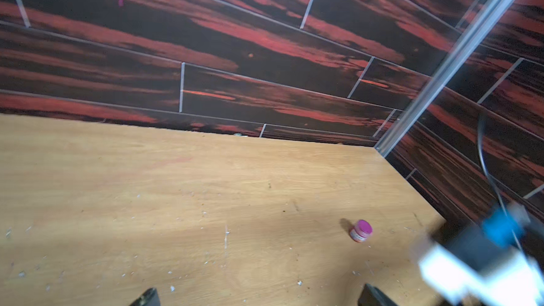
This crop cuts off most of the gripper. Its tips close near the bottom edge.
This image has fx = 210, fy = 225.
(1) If the gripper were to line up with the magenta-capped jar, would it shift left or right?
Solution: From what I can see, right.
(2) how far in front of the tool tip is the magenta-capped jar, along the approach
Solution: I'd say 26.2 cm.
